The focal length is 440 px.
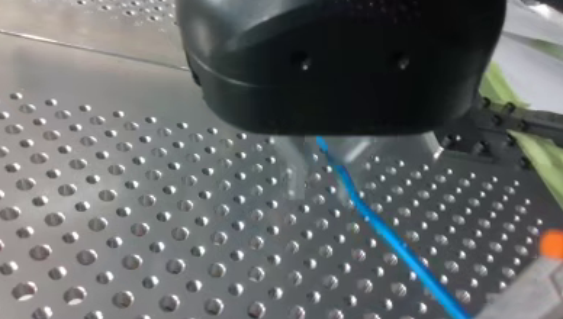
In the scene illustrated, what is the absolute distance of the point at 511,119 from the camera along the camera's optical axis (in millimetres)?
424

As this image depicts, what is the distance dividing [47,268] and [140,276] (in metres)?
0.040

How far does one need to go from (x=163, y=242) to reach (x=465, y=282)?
0.567 feet

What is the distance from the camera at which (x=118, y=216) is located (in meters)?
0.229

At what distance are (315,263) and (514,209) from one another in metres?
0.173

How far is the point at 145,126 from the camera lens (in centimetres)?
28.5

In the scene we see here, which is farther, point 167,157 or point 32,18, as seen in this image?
point 32,18

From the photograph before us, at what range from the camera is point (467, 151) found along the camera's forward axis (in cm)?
35.5

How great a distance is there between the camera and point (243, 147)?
295 millimetres

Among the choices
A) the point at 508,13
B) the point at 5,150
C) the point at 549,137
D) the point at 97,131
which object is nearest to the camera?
the point at 5,150

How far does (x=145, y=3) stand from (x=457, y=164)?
12.02 inches

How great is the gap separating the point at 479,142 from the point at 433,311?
181 mm

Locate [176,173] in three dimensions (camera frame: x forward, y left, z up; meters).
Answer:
(0.262, 0.062, -0.008)

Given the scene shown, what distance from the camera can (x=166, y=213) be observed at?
0.785ft

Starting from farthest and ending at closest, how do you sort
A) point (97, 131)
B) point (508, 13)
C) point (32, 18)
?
point (508, 13) → point (32, 18) → point (97, 131)

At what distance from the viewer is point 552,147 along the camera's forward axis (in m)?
0.399

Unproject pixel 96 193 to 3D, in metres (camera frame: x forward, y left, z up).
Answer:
(0.237, 0.098, -0.018)

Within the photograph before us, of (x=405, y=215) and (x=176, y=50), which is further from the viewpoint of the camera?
(x=176, y=50)

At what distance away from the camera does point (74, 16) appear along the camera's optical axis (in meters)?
0.360

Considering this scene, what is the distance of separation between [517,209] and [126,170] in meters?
0.274

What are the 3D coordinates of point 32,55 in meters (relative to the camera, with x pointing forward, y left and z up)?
(0.310, 0.171, 0.071)

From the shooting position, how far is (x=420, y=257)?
0.261 metres

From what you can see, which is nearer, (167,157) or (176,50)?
(167,157)
